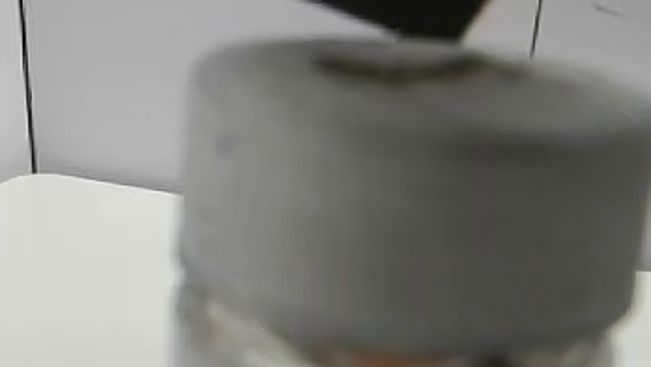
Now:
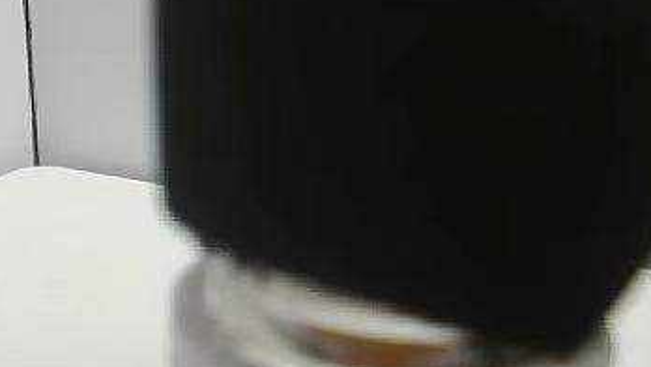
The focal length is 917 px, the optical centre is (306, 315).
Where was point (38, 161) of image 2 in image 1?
[35, 167]
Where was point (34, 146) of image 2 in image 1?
[31, 151]
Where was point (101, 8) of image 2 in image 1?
[100, 15]
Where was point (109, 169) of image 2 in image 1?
[108, 175]
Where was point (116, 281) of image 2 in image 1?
[117, 285]
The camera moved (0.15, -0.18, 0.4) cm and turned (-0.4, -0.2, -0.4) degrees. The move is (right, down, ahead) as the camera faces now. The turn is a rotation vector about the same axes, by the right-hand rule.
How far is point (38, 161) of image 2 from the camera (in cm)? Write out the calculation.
In image 1: (35, 167)
Lens distortion: small
With the camera's turn undone = (35, 167) rotated by (0.4, 0.2, 0.4) degrees = (39, 159)
Disparity in y = 159 - 161 = -2 px, too small to triangulate
Depth by eye ≈ 70.4 cm
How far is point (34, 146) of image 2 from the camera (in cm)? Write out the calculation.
In image 1: (31, 151)
Lens distortion: small
With the camera's turn undone = (31, 151) rotated by (0.4, 0.2, 0.4) degrees = (35, 143)
Disparity in y = 143 - 146 = -3 px, too small to triangulate
Depth by eye ≈ 70.1 cm
